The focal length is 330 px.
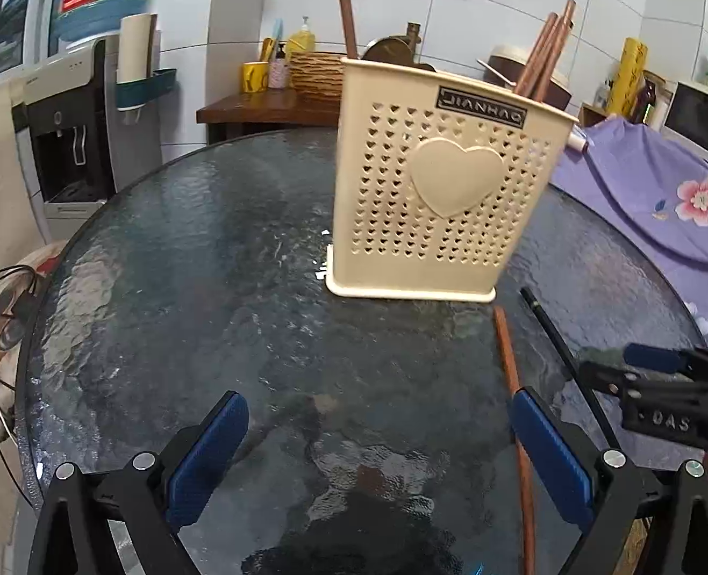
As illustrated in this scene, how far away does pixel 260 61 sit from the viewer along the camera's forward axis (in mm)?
932

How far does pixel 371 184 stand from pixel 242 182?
24.7 cm

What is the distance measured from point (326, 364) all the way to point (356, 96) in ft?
0.486

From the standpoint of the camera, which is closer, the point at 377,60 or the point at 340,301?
the point at 377,60

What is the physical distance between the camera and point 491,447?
0.156 meters

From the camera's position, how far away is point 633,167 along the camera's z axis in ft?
2.129

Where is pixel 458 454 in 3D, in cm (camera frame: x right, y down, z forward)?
(5.4, 8.9, 15.2)

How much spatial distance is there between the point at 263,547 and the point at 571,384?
8.58 inches

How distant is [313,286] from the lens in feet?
0.794

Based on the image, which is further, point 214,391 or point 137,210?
point 137,210

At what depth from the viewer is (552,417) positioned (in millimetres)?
80

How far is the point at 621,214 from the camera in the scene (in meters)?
0.588

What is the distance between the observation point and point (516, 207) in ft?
0.616

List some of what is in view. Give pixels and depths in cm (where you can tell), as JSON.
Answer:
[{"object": "round glass table", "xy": [177, 279]}, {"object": "cream perforated utensil holder", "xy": [435, 188], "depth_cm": 17.9}, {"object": "brown chopstick", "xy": [513, 381], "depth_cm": 18.4}, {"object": "black chopstick", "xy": [564, 349], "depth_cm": 21.1}, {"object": "water dispenser", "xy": [75, 113]}]

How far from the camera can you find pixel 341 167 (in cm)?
17.3

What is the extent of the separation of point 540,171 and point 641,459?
21.3 cm

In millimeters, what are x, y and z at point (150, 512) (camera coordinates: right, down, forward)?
(-46, 48, 49)
